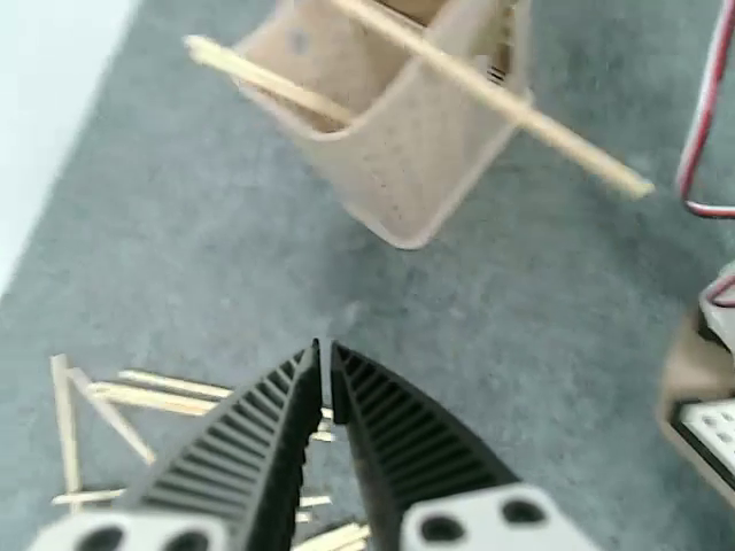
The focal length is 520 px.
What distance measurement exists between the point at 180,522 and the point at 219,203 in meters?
0.367

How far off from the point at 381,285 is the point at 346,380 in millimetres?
244

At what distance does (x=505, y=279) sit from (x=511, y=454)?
0.107 m

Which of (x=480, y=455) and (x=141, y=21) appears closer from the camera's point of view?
(x=480, y=455)

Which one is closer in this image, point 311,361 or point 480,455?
point 480,455

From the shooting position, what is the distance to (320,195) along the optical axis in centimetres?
39.0

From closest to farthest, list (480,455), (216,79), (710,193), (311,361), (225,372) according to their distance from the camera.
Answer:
1. (480,455)
2. (311,361)
3. (710,193)
4. (225,372)
5. (216,79)

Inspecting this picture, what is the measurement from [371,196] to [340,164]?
0.044 m

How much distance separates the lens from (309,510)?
13.05 inches

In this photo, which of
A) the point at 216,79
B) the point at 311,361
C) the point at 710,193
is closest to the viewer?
the point at 311,361

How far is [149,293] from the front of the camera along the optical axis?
1.351ft

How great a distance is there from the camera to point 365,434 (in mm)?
97

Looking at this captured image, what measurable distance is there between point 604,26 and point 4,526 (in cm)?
57.5

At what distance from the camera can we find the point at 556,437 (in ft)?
0.995

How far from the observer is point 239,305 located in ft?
1.265

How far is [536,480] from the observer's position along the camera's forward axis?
0.300 m

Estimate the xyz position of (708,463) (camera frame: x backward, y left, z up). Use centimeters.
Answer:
(-27.0, -17.8, -9.6)

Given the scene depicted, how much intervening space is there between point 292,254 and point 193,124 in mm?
158

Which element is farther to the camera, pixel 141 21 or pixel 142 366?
pixel 141 21

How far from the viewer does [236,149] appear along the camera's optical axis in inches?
16.69

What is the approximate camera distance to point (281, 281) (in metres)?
0.381

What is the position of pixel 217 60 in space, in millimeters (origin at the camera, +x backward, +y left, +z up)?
(-235, 67, 98)

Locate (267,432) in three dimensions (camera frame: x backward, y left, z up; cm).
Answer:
(-9.6, 1.8, -2.8)
